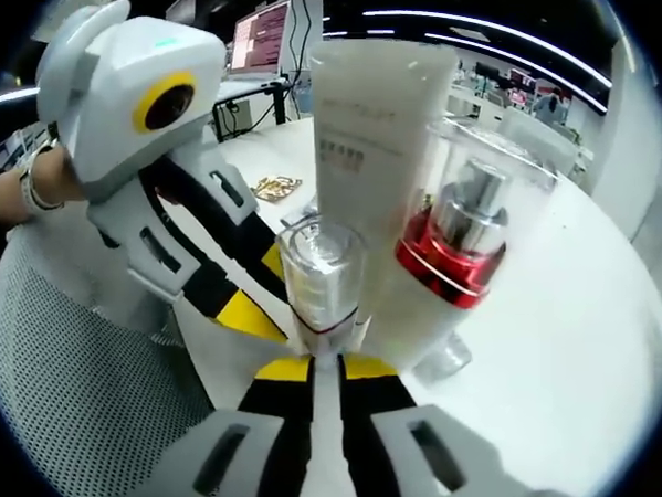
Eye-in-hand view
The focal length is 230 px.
Point <197, 302> appears at a camera distance of 9.5 cm.
Measured point to point, point <405, 305> and point <382, 213> are 3.6 cm apart.
From where the picture was taken, point <411, 230> is about 7.4 cm away.
